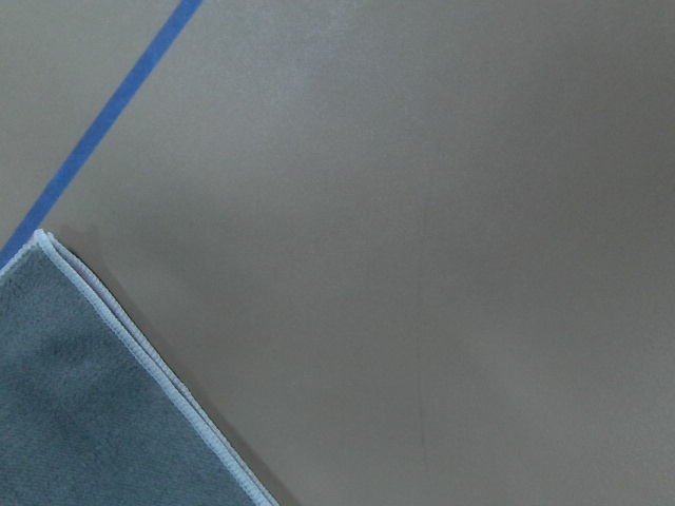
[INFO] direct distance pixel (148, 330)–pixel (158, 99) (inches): 4.9
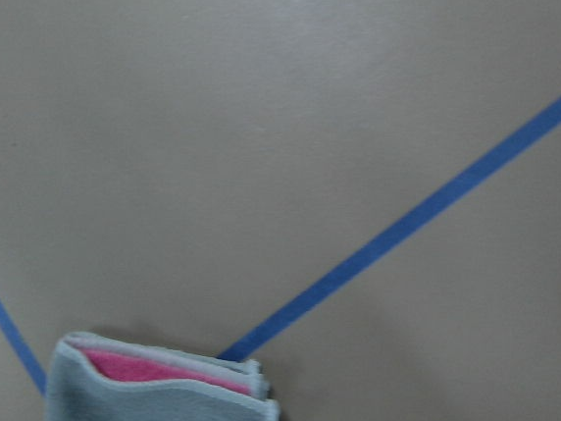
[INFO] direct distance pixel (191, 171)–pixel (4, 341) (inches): 6.5
